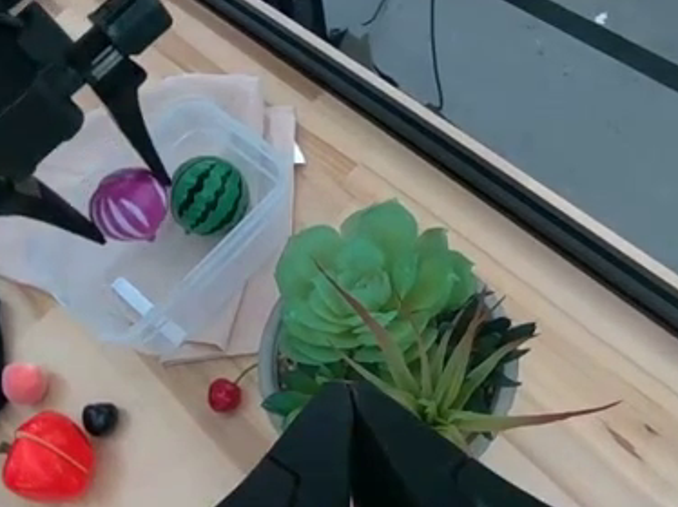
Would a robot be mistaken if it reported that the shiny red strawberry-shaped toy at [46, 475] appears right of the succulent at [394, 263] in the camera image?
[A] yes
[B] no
[A] yes
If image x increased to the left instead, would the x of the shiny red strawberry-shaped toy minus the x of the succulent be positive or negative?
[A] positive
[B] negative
[A] positive
